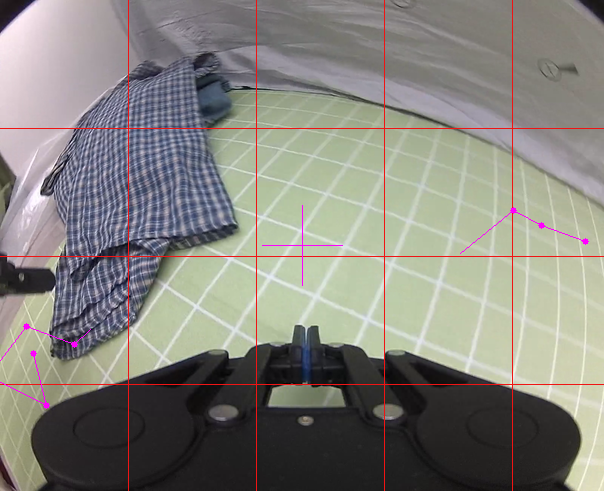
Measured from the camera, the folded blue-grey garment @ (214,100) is 31.3 cm away.
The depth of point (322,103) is 34.8 cm.
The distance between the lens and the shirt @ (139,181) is 24.5 cm.
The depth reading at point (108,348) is 17.4 cm.
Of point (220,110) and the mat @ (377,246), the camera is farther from point (220,110).
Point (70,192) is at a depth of 23.9 cm.
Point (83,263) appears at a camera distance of 21.2 cm.
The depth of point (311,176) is 25.9 cm.
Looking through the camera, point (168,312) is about 18.9 cm away.
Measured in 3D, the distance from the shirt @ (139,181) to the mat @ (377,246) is 24.0 cm.
